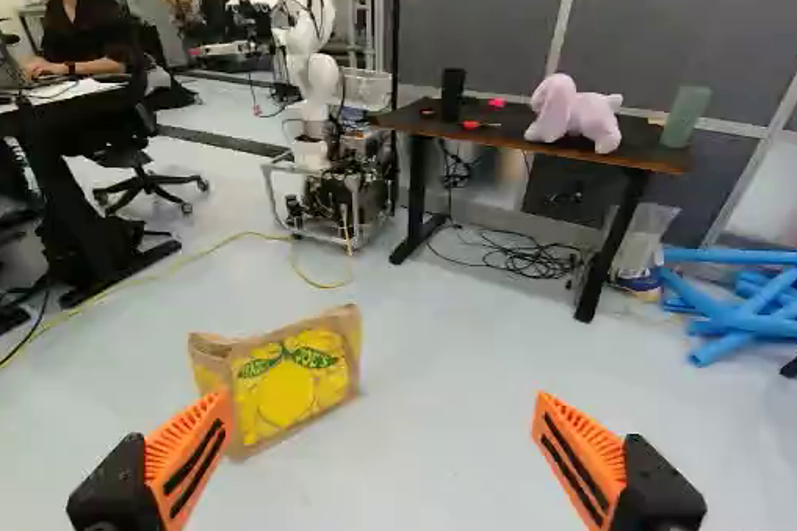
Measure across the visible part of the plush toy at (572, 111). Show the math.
Real size ≈ 26.4 cm
Edge pixels: (531, 104), (616, 120)
Size in the image = √((616 - 531)² + (120 - 104)²) = 86 px
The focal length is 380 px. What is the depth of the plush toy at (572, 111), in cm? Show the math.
Depth = focal length × real size / size in the image = 380 × 26.4 / 86 = 116.7 cm
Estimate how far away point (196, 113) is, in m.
4.140
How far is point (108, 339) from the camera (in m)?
1.437
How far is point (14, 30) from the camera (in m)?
4.718
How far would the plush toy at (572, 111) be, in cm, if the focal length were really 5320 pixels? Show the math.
Depth = focal length × real size / size in the image = 5320 × 26.4 / 86 = 1633.1 cm
